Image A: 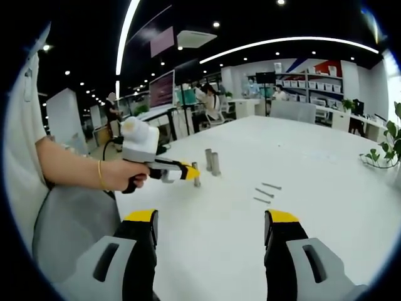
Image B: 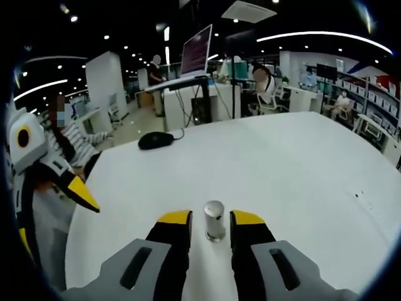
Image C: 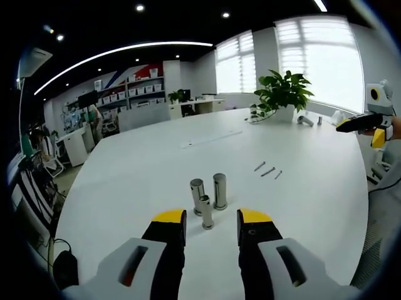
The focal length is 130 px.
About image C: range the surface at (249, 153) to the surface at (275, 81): 0.63 m.
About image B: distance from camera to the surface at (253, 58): 4.13 m.
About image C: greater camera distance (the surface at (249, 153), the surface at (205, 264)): The surface at (249, 153).
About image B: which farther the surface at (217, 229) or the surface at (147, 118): The surface at (147, 118).
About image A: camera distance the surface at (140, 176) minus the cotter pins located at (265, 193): -0.04 m.
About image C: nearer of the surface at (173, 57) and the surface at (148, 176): The surface at (148, 176).
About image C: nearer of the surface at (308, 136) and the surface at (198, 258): The surface at (198, 258).
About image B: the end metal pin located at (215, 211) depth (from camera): 0.11 m.
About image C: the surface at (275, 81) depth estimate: 0.70 m.
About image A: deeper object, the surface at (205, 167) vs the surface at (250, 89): The surface at (250, 89).
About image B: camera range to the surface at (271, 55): 4.00 m.
